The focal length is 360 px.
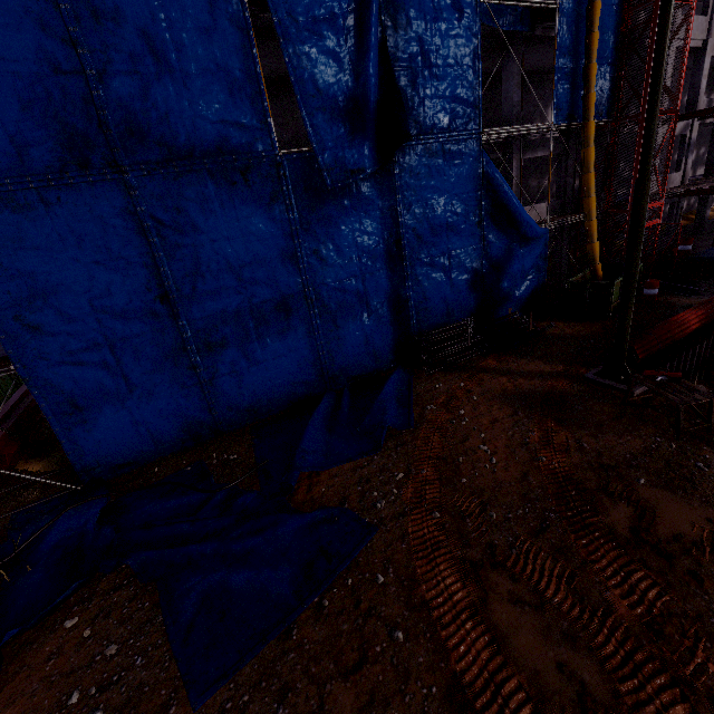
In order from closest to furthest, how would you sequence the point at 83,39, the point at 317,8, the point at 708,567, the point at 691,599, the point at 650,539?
the point at 691,599 → the point at 708,567 → the point at 650,539 → the point at 83,39 → the point at 317,8

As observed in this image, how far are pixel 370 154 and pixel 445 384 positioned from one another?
7.96 metres

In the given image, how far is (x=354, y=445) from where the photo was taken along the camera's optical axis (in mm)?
10273

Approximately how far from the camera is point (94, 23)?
7.97m

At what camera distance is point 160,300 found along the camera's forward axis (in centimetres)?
1007

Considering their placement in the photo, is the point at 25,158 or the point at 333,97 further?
the point at 333,97

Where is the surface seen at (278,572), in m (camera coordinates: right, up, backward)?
(-1.52, -4.16, -6.89)

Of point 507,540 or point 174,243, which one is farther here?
point 174,243

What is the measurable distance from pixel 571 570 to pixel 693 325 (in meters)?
11.8

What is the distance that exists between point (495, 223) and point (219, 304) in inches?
456

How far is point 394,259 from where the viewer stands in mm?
13195

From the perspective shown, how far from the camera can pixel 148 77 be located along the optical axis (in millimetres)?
8641

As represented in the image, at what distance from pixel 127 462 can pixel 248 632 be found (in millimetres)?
7174

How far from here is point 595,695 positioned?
187 inches

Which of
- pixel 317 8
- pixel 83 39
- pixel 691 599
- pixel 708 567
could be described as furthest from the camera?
pixel 317 8

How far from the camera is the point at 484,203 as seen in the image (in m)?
14.5

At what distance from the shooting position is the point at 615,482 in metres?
7.71

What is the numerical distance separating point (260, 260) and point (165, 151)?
3.54 metres

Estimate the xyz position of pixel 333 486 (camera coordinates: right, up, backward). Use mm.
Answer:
(-602, -3262, -8961)

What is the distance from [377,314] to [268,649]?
33.6 ft

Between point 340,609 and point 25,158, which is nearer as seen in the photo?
point 340,609

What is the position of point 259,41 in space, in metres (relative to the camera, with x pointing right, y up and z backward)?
(-3.10, 10.01, -11.34)

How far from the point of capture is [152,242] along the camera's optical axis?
9602 mm
